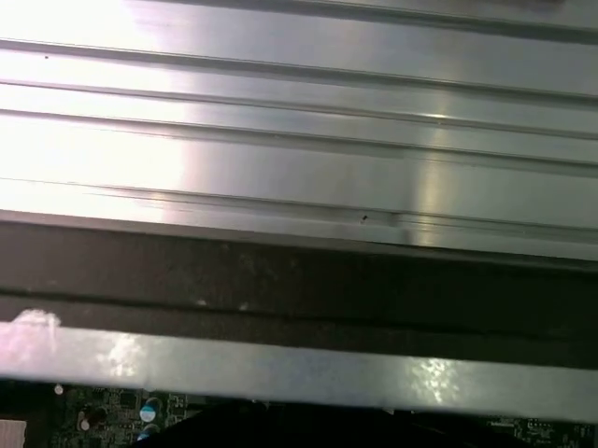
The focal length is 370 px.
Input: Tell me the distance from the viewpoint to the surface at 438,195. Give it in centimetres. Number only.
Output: 22.1
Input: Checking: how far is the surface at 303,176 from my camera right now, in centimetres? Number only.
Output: 22.1
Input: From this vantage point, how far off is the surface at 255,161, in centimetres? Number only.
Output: 22.0
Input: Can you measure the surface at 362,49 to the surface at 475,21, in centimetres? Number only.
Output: 6.9
